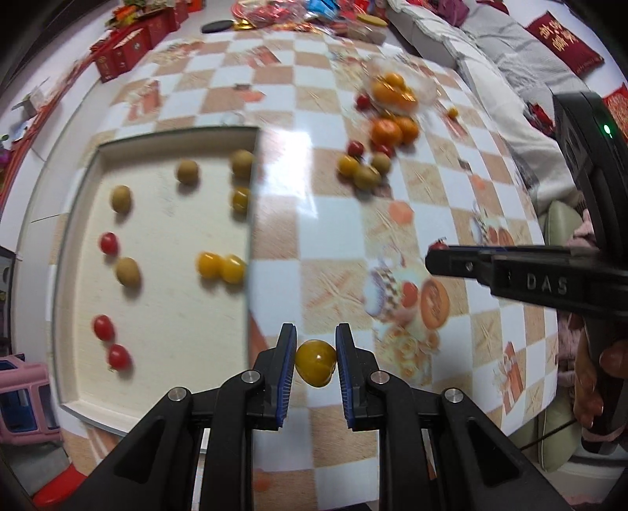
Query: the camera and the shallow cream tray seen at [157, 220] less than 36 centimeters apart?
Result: Yes.
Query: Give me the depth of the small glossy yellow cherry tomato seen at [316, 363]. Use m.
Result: 0.107 meters.
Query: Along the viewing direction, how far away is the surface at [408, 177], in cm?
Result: 26.6 centimeters.
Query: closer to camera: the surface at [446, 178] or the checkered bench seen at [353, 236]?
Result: The checkered bench seen at [353, 236].
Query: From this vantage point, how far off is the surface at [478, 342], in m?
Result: 0.230 meters.
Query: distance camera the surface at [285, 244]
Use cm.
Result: 21.9 centimeters.
